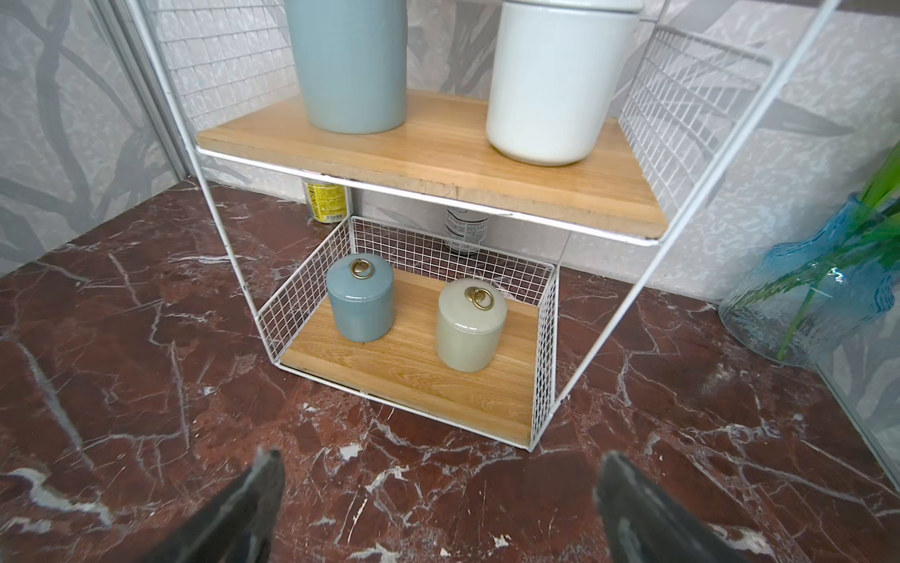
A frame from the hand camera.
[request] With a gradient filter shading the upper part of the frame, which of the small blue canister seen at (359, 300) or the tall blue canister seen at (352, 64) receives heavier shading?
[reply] The tall blue canister
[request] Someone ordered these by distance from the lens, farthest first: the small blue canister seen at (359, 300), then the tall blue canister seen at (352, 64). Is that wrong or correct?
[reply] Correct
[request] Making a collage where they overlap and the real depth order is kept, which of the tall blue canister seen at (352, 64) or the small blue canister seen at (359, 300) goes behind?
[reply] The small blue canister
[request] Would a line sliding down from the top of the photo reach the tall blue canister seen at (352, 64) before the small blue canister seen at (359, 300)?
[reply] Yes
